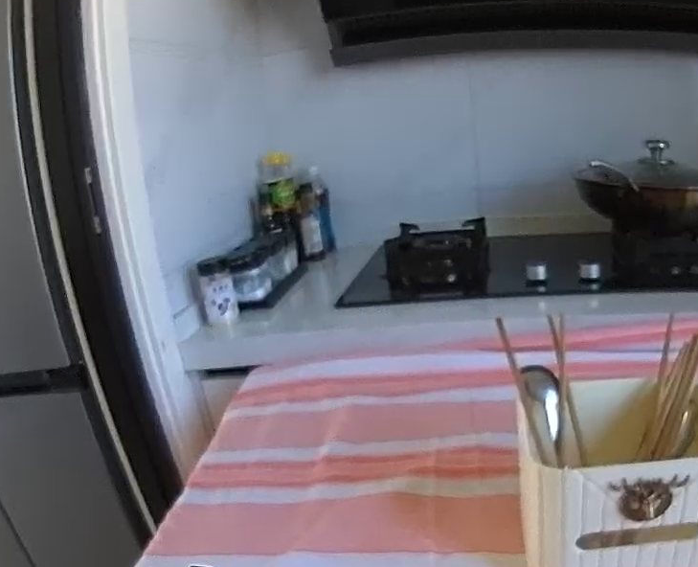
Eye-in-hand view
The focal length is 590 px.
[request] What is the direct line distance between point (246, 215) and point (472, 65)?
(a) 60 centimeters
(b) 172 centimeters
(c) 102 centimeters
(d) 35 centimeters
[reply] (a) 60 centimeters
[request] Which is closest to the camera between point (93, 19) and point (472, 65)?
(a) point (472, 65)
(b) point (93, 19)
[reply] (b) point (93, 19)
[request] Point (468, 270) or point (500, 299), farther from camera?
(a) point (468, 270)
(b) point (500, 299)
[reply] (a) point (468, 270)
